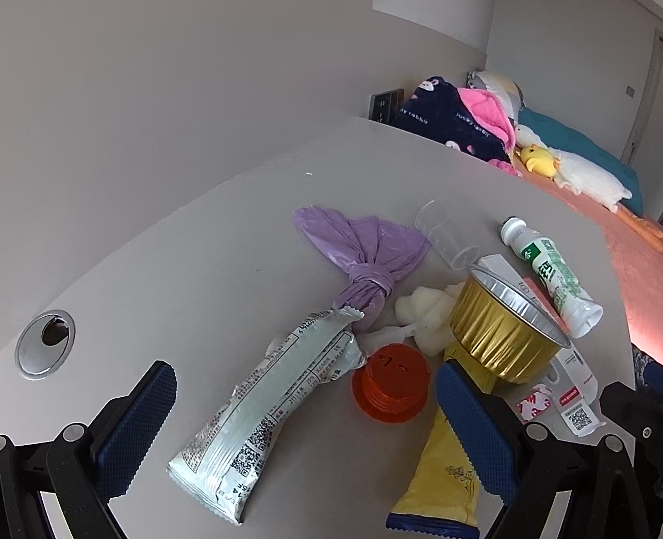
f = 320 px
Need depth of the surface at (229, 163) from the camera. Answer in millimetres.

328

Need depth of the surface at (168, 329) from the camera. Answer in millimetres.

193

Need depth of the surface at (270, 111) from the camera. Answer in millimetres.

344

